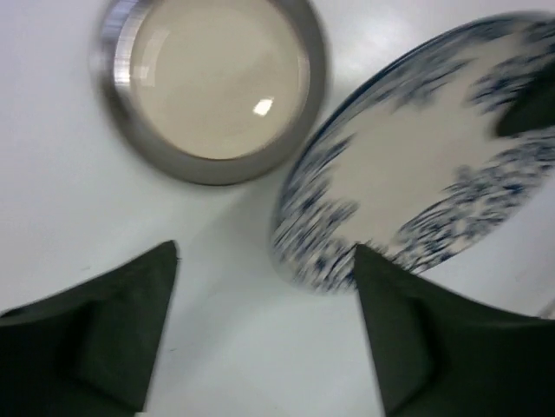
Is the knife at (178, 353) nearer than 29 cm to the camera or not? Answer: Not in view
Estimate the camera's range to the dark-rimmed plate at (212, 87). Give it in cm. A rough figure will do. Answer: Roughly 36 cm
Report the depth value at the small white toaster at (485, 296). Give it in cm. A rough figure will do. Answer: Not in frame
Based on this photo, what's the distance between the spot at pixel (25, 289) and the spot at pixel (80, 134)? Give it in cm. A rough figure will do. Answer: Roughly 18 cm
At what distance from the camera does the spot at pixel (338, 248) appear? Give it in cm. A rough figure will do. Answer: Roughly 26 cm
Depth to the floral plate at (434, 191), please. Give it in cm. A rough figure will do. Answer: Roughly 23 cm
